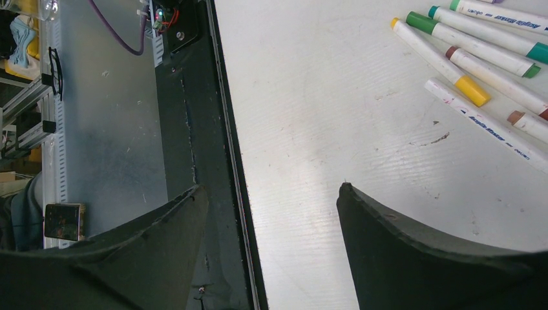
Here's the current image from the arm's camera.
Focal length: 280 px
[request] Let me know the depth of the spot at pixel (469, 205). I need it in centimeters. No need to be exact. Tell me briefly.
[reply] The distance from the camera to the spot at pixel (469, 205) is 25 centimeters.
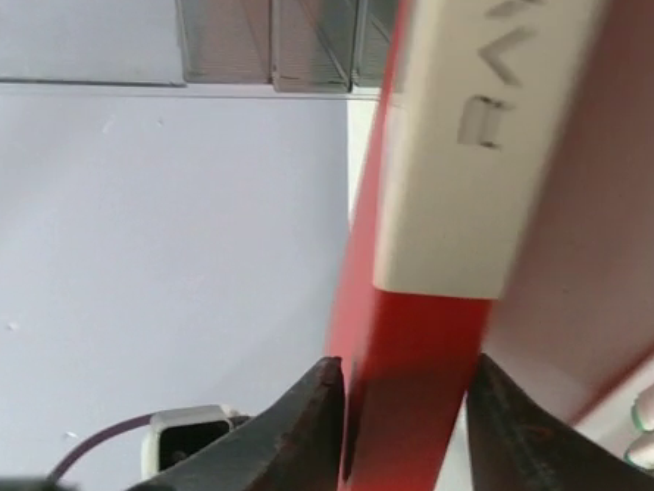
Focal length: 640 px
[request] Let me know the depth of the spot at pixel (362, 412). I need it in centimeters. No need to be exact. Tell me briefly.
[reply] The distance from the camera to the spot at pixel (362, 412) is 12 centimeters.
